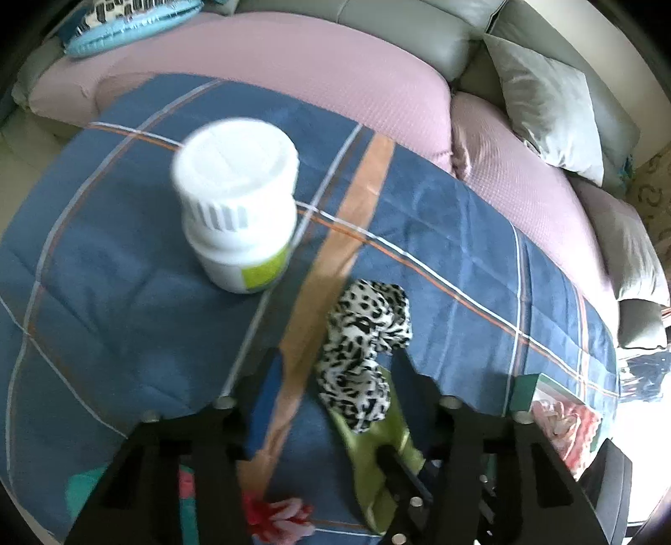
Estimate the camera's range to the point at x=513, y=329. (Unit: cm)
It's 21.3 cm away.
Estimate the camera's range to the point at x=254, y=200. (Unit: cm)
It's 8.1 cm away.
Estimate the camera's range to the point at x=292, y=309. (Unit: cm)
It's 16.4 cm away.
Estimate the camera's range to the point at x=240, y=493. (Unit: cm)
It's 4.5 cm away.
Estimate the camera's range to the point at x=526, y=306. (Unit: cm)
It's 22.9 cm away.
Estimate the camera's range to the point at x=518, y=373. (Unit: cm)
It's 20.1 cm away.
